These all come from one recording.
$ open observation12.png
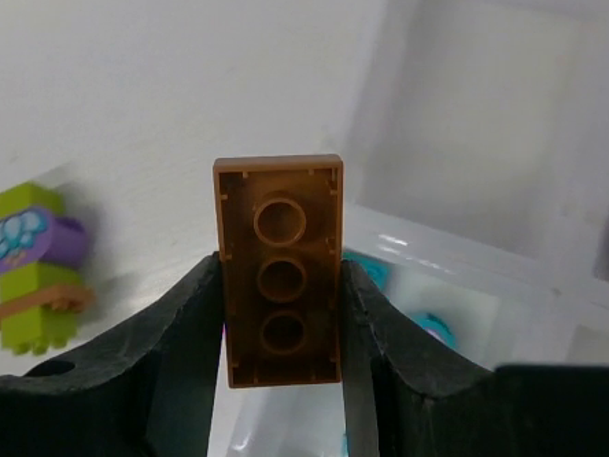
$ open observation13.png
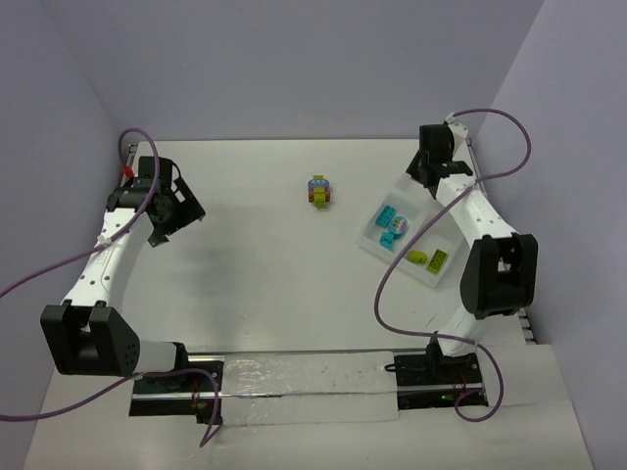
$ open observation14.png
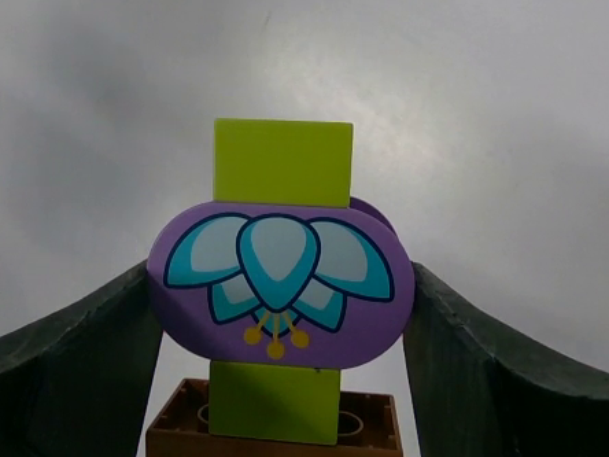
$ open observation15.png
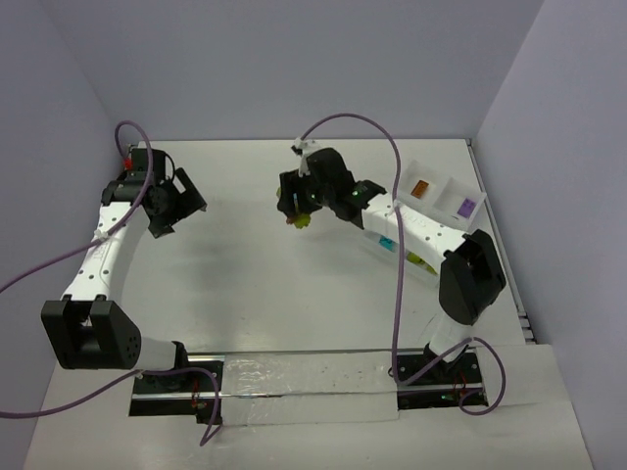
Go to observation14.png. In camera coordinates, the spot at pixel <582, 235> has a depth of 0.29 m.
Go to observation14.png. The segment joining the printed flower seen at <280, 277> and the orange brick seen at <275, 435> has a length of 0.04 m.
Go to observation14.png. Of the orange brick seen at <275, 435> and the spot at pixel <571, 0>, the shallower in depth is the orange brick seen at <275, 435>.
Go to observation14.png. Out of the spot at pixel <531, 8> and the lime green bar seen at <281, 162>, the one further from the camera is the spot at pixel <531, 8>.
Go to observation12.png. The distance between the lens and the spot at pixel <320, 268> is 0.14 m.
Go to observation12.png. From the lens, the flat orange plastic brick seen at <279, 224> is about 0.13 m away.
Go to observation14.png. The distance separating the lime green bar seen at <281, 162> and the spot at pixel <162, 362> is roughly 0.28 m.
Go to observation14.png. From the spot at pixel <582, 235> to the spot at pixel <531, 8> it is 0.13 m.
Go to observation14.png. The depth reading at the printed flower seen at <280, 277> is 0.12 m.
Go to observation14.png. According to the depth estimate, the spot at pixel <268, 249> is 0.12 m from the camera.
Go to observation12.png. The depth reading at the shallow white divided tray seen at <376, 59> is 0.26 m.
